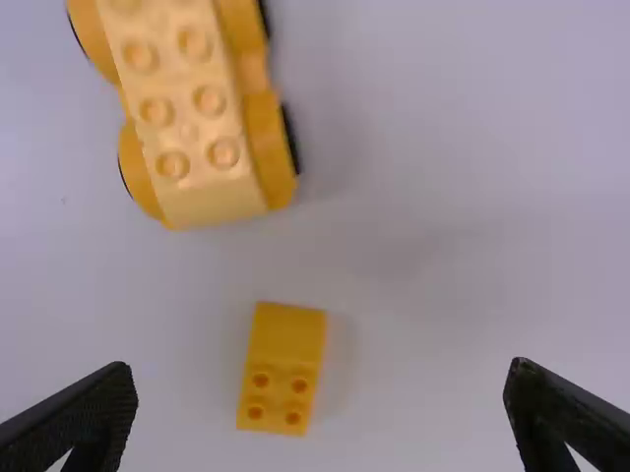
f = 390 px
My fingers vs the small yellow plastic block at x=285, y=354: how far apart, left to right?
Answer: Left: 14 millimeters.
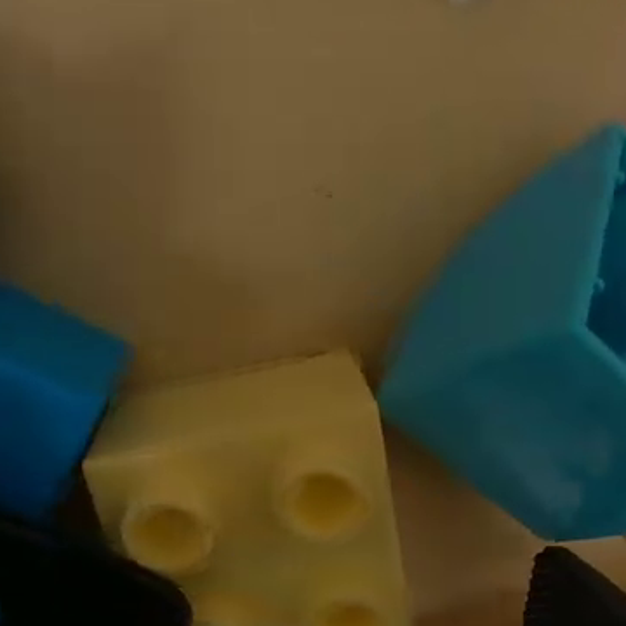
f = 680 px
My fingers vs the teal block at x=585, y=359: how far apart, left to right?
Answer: Right: 23 millimeters.
